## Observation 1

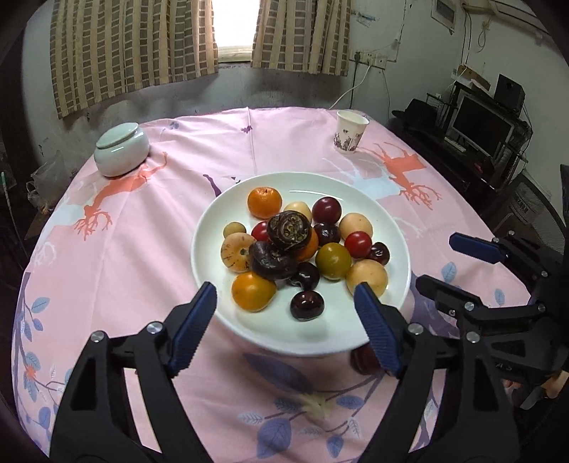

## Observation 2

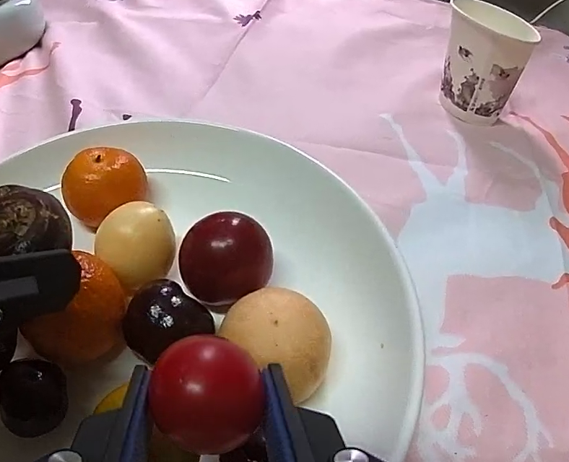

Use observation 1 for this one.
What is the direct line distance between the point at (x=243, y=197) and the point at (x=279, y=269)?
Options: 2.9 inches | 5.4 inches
5.4 inches
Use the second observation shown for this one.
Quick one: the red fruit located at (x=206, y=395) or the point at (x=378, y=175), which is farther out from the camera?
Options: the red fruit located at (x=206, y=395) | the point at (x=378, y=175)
the point at (x=378, y=175)
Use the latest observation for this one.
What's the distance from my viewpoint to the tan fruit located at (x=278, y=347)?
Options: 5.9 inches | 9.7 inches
5.9 inches
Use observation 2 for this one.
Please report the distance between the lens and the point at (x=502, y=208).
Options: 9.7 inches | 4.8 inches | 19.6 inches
9.7 inches
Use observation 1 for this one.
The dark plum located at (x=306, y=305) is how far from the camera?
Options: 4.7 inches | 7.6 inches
7.6 inches
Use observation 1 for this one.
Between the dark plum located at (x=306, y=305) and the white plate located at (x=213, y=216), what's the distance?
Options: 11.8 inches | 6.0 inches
6.0 inches
